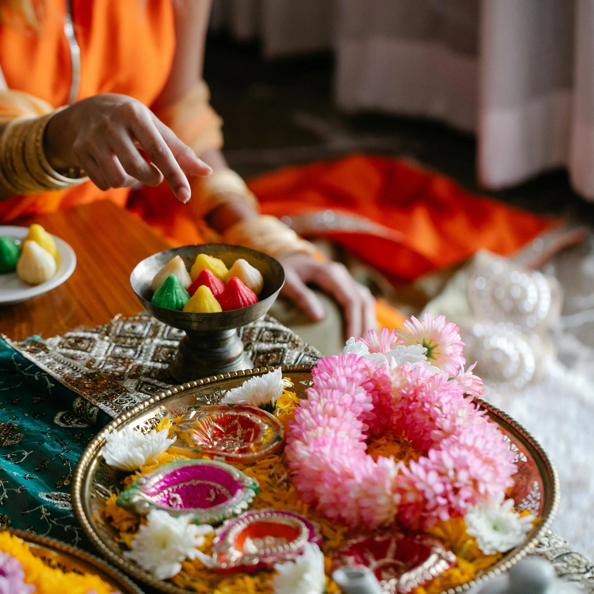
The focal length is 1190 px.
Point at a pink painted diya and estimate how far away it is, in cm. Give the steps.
Location: (192, 492)
Endpoints: (119, 495), (256, 488)
Span in the image = √((256 - 119)² + (495 - 488)²) = 137 px
True span ≈ 11.6 cm
Depth = focal length × true span / span in the image = 1190 × 11.6 / 137 = 100.8 cm
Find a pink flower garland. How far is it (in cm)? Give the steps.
Location: (406, 412)
Endpoints: (287, 444), (494, 423)
Span in the image = √((494 - 287)² + (444 - 423)²) = 208 px
True span ≈ 17.4 cm
Depth = focal length × true span / span in the image = 1190 × 17.4 / 208 = 99.5 cm
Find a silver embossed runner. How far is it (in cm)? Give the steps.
Location: (141, 359)
Endpoints: (8, 343), (315, 348)
Span in the image = √((315 - 8)² + (348 - 343)²) = 307 px
True span ≈ 33.4 cm
Depth = focal length × true span / span in the image = 1190 × 33.4 / 307 = 129.5 cm
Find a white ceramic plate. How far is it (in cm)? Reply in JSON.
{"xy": [8, 281], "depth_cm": 145.6}
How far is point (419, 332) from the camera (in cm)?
109.6
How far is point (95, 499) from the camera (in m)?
1.01
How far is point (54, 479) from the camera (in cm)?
111.5
